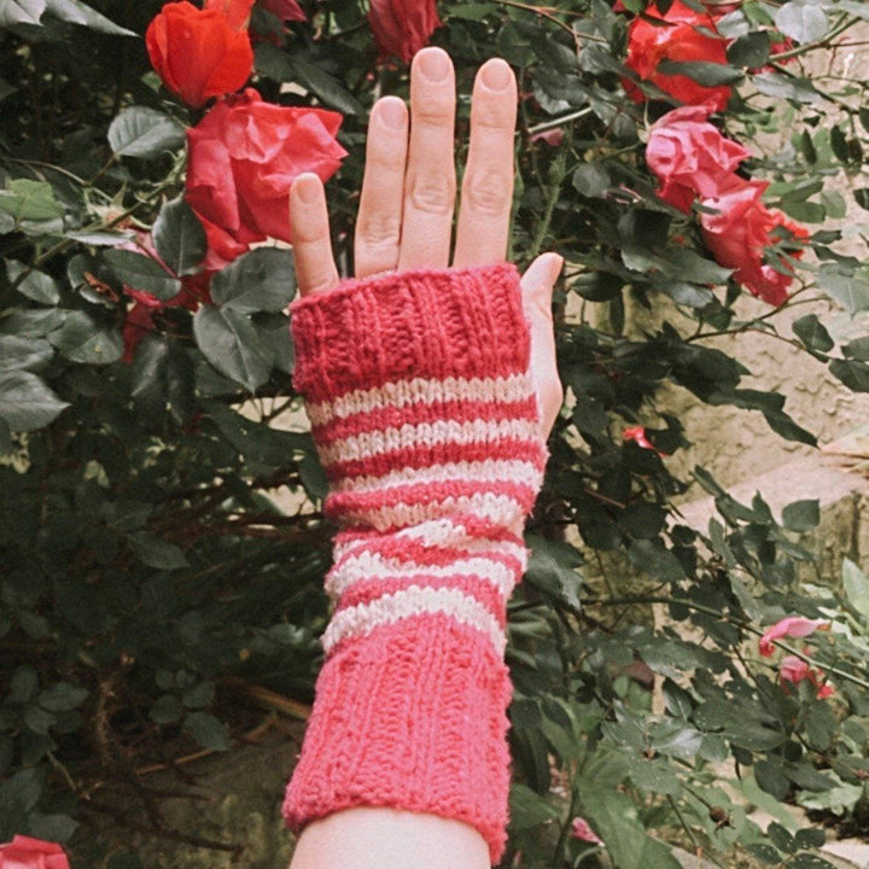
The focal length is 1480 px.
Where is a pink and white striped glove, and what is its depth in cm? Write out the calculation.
Pixel: (419, 540)
Endpoints: (409, 810), (429, 269)
Span in the image = √((429 − 409)² + (810 − 269)²) = 541 px
Actual span ≈ 19.5 cm
Distance = focal length × actual span / span in the image = 1480 × 19.5 / 541 = 53.3 cm
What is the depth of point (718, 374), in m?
0.693
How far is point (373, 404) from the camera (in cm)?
54.6
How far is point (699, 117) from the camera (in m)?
0.627
